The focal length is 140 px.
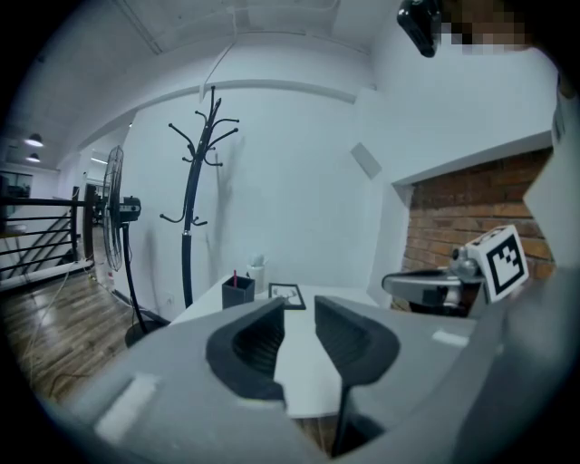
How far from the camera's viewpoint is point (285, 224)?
2.713 ft

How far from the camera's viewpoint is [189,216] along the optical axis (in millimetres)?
590

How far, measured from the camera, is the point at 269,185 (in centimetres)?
81.8

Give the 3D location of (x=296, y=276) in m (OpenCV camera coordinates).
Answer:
(0.021, 0.309, 0.834)

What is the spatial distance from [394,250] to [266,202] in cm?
82.9

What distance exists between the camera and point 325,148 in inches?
32.73

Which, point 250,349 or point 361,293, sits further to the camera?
point 361,293

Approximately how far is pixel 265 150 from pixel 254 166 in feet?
0.417

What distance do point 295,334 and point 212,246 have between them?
72.7 centimetres

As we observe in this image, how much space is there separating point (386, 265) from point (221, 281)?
912mm

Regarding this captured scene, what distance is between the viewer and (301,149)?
0.823 meters

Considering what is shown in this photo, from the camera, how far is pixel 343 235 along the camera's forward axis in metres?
0.846

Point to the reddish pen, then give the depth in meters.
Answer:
(235, 280), 0.454 meters

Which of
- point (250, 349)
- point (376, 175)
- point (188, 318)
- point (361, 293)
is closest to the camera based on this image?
point (250, 349)

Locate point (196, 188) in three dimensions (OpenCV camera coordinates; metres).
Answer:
(-0.496, -0.205, 0.596)

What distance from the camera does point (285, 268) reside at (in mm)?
830

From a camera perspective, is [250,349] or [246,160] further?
[246,160]

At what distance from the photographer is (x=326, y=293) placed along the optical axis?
648mm
